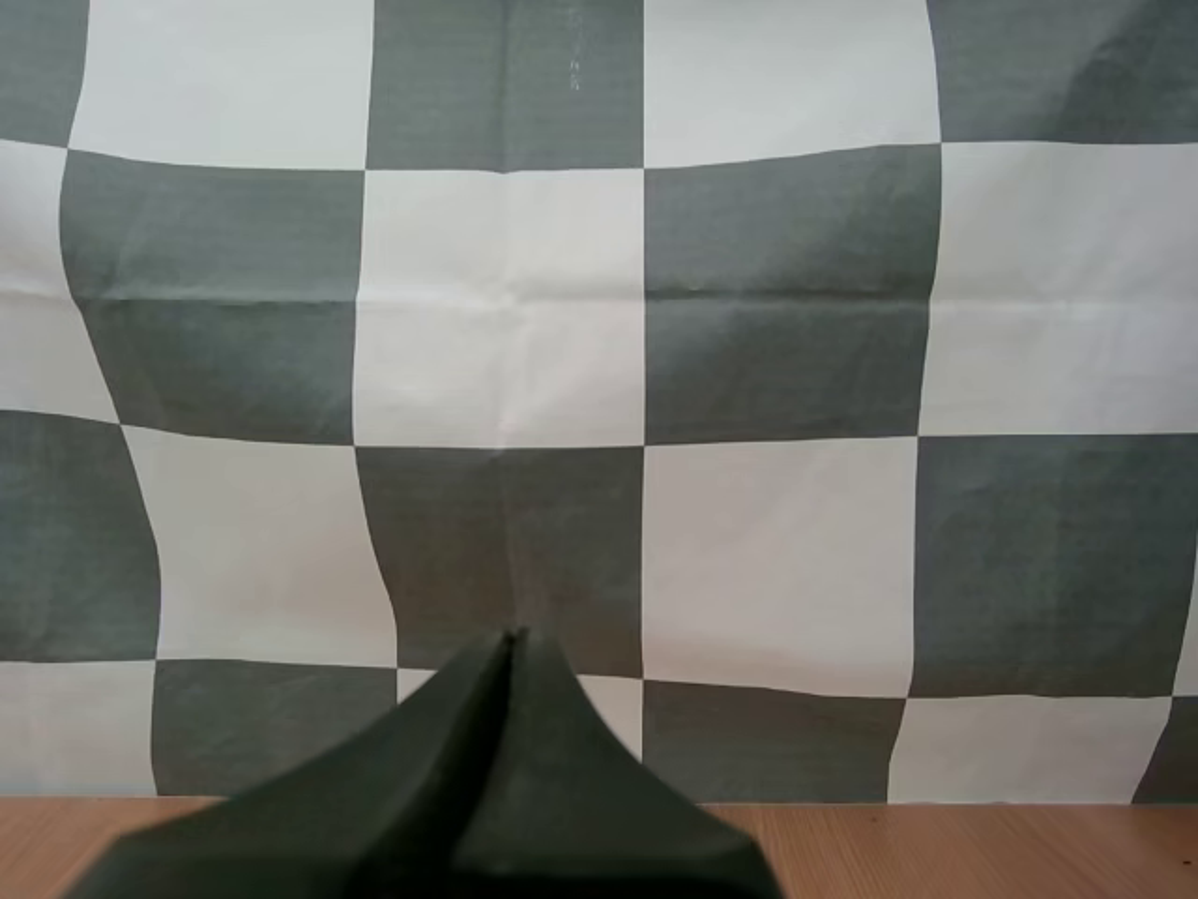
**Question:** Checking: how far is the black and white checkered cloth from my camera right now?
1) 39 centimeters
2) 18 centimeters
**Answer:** 1

